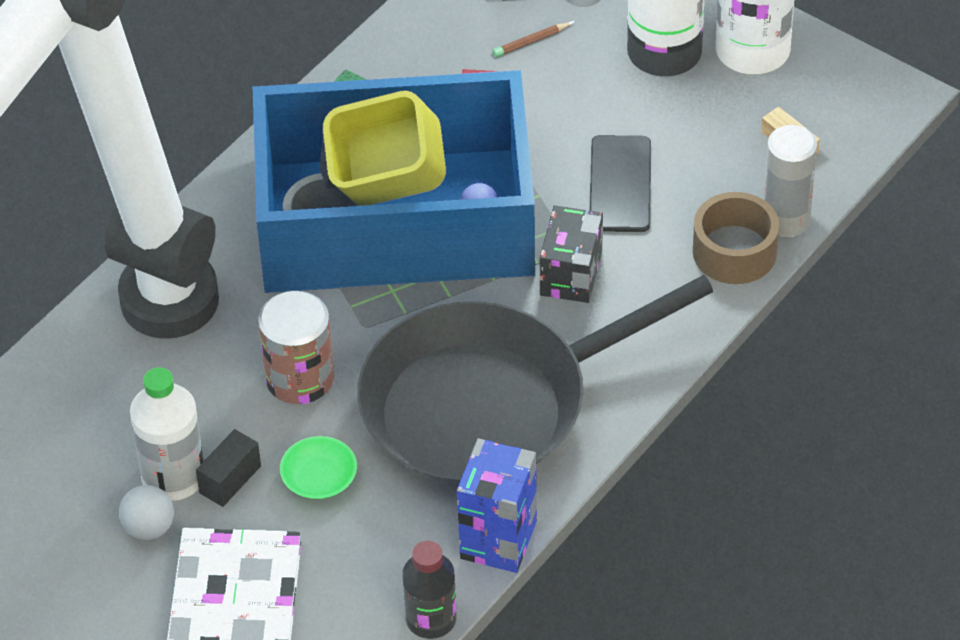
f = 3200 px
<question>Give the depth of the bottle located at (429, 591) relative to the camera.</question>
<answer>10.4 ft</answer>
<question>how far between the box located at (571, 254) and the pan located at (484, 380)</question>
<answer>0.6 ft</answer>
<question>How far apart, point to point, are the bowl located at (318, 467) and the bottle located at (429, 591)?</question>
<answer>0.8 ft</answer>
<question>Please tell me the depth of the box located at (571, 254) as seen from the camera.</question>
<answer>11.4 ft</answer>
